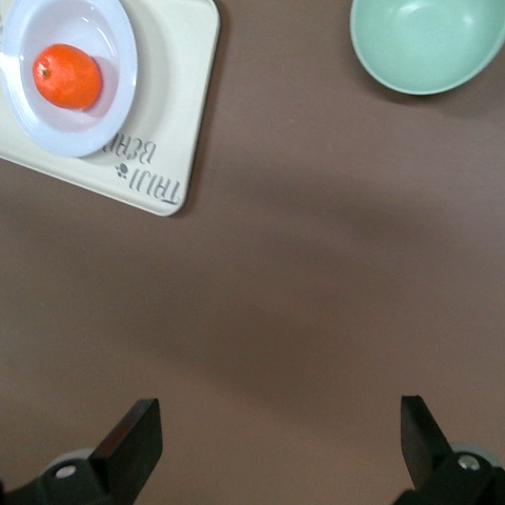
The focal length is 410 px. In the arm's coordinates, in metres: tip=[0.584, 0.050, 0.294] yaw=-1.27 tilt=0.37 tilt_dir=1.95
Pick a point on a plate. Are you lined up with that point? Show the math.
Plate: pixel (419, 46)
Going straight down, the gripper lands at: (395, 270)
Gap right in the picture ≈ 0.021 m
Gap up in the picture ≈ 0.224 m
Picture right, in the arm's axes = (cos(yaw), sin(yaw)) = (cos(-1.27), sin(-1.27)) = (0.296, -0.955)
Picture up, in the arm's axes = (-sin(yaw), cos(yaw)) = (0.955, 0.296)
Move = gap right × picture right + gap up × picture up = 0.021 × (0.296, -0.955) + 0.224 × (0.955, 0.296) = (0.220, 0.046) m
New position = tip + move = (0.584, 0.050) + (0.220, 0.046) = (0.804, 0.096) m
Distance to move = √(0.220² + 0.046²) = 0.225 m
Lined up (within 0.02 m)? 0.225 ≥ 0.02, so no
